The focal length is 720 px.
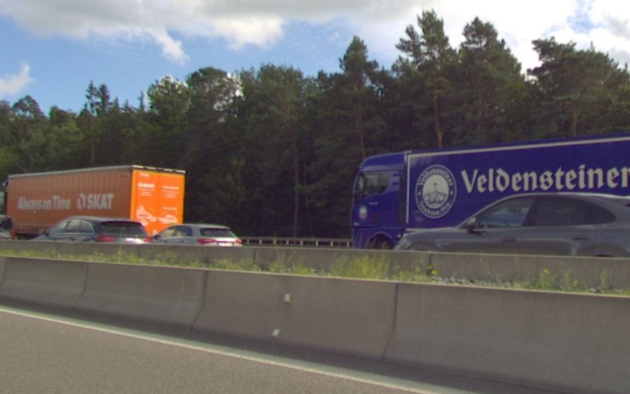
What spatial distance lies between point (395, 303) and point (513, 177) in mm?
11434

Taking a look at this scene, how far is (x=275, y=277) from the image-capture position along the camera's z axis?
29.3 feet

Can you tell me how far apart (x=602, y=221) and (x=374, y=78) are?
187 ft

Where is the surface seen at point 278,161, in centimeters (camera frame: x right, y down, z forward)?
(-352, -344, 7419)

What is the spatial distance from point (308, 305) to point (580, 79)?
45899 millimetres

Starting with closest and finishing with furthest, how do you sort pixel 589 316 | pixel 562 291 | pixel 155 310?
pixel 589 316 < pixel 562 291 < pixel 155 310

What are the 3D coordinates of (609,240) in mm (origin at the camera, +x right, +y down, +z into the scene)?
(3586, 514, 8422)

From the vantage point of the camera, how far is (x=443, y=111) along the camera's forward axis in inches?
2385

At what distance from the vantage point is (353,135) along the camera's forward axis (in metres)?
63.6

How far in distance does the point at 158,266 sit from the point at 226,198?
68.8 metres

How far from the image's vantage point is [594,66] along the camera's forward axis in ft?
161

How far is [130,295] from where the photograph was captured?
1147 cm

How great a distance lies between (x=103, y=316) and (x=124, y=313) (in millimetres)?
484

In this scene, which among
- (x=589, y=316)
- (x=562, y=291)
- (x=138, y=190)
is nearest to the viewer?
(x=589, y=316)

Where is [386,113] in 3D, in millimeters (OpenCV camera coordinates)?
(6431, -7121, 63265)

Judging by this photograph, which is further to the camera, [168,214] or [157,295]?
[168,214]

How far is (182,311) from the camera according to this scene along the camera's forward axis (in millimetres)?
10203

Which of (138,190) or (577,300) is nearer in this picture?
(577,300)

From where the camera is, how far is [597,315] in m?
5.76

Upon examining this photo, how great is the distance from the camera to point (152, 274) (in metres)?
11.1

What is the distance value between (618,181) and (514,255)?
9.25m

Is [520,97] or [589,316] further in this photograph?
[520,97]

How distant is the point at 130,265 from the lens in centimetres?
1263
